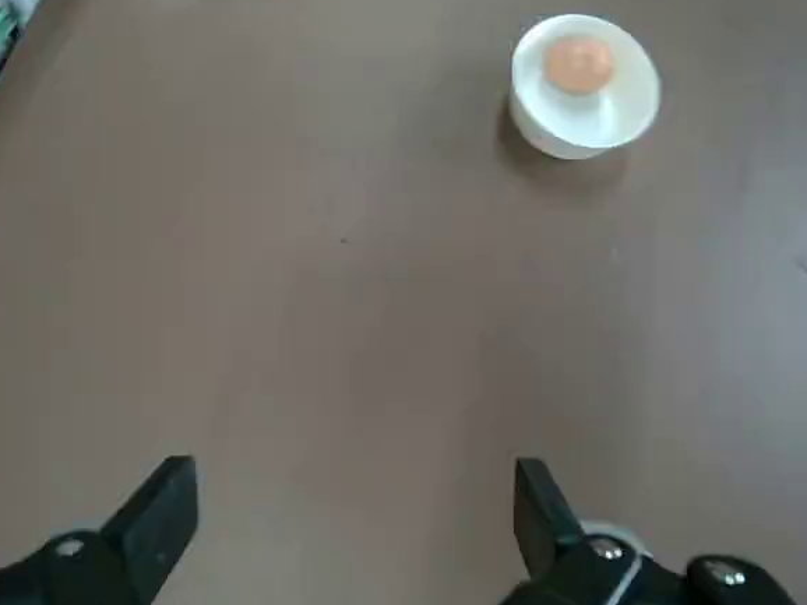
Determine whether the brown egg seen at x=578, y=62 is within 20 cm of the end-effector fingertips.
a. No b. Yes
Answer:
a
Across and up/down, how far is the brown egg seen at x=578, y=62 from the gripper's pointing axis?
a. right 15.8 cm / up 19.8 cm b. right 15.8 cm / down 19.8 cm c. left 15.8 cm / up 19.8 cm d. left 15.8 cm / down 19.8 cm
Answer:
a
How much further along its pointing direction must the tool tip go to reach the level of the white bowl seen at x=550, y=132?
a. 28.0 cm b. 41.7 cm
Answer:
a
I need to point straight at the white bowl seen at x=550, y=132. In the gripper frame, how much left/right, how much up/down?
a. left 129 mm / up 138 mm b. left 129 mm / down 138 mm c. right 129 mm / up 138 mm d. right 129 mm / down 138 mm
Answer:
c
